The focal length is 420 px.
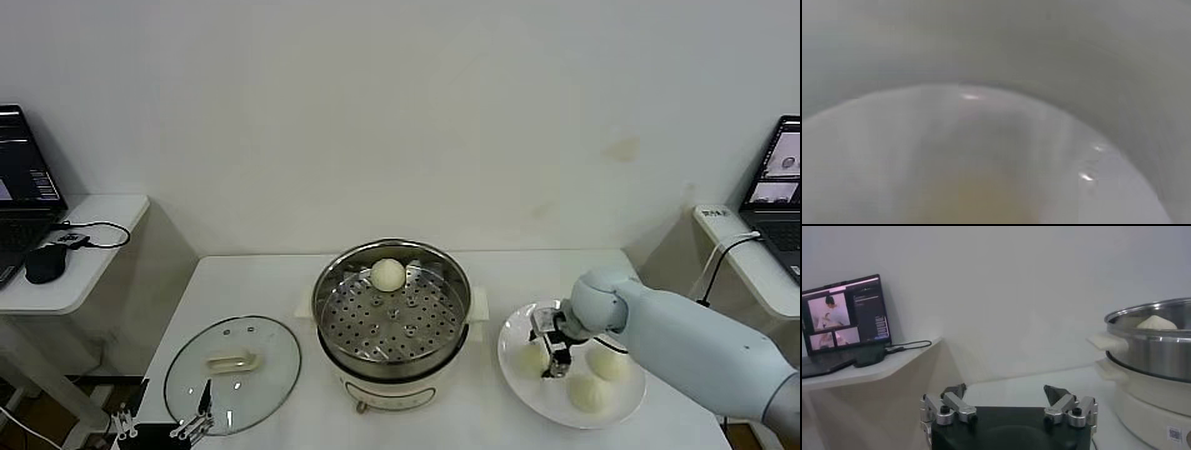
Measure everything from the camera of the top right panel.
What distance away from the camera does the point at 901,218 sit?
222 mm

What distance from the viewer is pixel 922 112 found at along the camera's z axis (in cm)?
21.3

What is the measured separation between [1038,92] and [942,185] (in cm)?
8.3

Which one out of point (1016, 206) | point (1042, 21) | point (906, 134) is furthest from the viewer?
point (1042, 21)

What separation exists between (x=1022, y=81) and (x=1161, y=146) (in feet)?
0.35

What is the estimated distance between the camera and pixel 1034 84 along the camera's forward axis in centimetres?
26.0

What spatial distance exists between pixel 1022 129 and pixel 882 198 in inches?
3.37

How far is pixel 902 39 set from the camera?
0.24 metres

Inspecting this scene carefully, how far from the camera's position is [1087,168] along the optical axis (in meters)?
0.24

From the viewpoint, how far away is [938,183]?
0.746ft

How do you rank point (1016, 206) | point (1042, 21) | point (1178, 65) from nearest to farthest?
point (1016, 206) → point (1042, 21) → point (1178, 65)

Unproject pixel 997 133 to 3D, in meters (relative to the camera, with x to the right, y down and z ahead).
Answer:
(0.000, 0.012, 0.228)

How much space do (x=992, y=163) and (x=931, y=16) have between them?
0.300 ft

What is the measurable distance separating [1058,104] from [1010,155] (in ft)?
0.17

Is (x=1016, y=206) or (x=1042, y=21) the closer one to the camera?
(x=1016, y=206)

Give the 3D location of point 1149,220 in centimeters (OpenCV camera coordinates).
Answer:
(9.1, 6.5, 25.0)

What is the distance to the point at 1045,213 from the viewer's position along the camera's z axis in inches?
9.65

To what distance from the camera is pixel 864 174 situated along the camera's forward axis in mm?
213

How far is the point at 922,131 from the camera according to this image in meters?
0.22

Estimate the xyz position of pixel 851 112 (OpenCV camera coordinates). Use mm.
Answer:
(-72, 0, 201)

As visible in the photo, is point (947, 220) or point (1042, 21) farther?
point (1042, 21)

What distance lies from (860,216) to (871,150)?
3.7 cm

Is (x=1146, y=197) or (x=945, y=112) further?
(x=1146, y=197)
